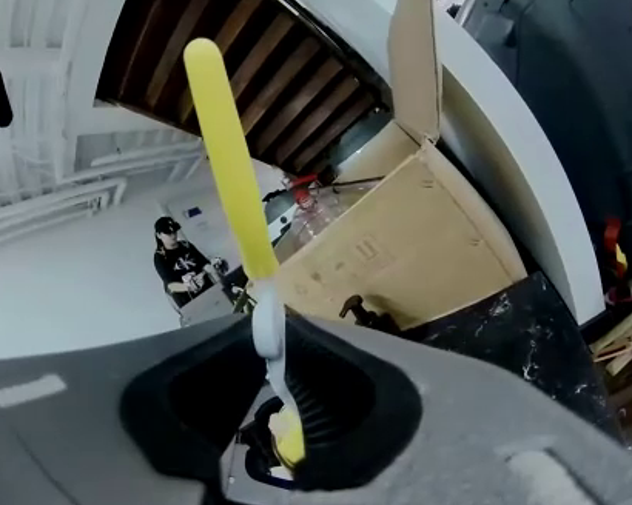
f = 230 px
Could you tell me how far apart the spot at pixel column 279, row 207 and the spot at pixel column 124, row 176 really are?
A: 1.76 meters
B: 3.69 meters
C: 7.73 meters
A
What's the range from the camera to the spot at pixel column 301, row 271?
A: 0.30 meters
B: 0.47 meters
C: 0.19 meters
B
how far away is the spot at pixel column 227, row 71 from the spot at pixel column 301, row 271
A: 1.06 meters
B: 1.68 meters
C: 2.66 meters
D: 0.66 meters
B
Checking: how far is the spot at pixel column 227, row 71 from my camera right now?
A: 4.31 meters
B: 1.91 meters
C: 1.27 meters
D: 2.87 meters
C
